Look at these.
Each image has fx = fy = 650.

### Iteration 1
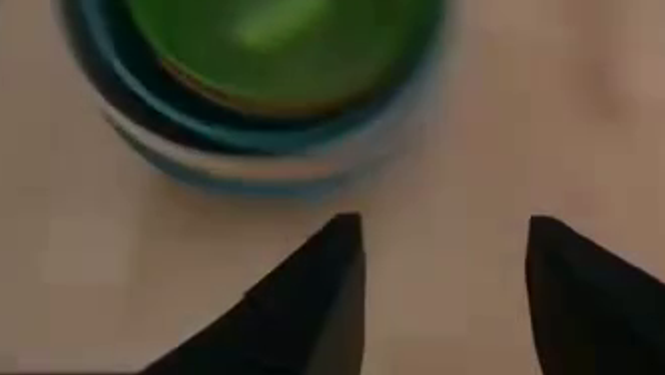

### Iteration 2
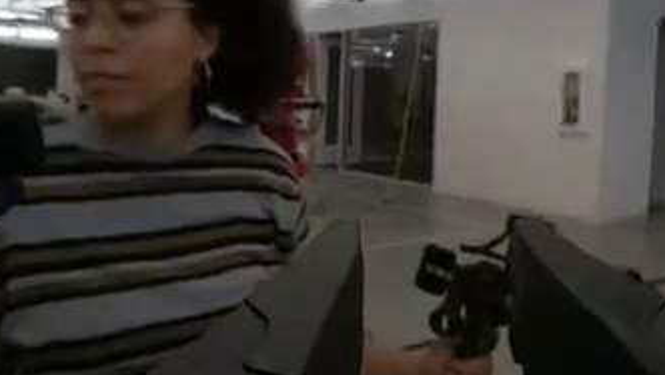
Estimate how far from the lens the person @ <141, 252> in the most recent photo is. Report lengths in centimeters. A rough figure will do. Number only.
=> 81
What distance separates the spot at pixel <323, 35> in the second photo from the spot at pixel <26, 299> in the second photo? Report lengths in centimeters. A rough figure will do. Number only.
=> 513
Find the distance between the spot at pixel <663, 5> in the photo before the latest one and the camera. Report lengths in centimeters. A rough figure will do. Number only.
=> 38
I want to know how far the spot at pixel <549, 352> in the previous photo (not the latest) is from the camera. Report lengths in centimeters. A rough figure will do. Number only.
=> 9
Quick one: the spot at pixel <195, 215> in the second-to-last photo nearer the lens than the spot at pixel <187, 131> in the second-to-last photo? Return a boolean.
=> false
